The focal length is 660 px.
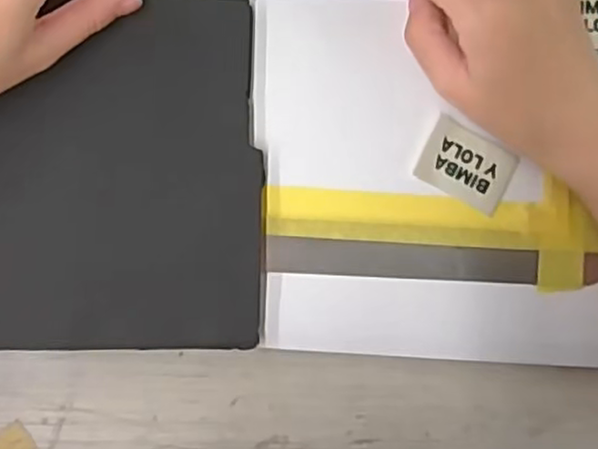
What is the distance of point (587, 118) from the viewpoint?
0.30 m

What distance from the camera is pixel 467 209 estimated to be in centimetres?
34.5

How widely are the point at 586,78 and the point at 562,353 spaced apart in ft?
0.50

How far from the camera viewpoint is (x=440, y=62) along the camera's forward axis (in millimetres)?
311

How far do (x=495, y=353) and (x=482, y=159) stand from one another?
0.10 metres

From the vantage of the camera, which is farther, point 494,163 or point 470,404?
point 470,404

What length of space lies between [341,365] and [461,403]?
0.07 m

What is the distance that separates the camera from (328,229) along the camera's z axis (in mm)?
334

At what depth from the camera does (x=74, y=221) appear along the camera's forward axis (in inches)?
12.30

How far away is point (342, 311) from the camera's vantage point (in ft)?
1.12

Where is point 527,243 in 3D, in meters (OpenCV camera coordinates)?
(0.117, 0.007, 0.354)

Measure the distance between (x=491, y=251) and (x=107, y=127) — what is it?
0.20m

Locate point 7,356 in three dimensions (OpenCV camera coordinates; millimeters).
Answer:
(-143, 63, 329)

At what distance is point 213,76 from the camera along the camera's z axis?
12.28 inches

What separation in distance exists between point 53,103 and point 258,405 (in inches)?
7.28

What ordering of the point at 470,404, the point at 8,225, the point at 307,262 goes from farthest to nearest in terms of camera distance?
the point at 470,404
the point at 307,262
the point at 8,225

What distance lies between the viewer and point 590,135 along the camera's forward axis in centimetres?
30.2

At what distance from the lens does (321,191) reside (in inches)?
13.09

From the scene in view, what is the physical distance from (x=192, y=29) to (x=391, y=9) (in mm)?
103

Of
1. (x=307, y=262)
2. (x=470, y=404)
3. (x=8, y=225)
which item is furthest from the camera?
(x=470, y=404)

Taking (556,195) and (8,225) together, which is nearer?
(8,225)

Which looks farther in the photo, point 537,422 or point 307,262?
point 537,422

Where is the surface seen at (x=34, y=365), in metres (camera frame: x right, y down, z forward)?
(-0.131, 0.068, 0.333)
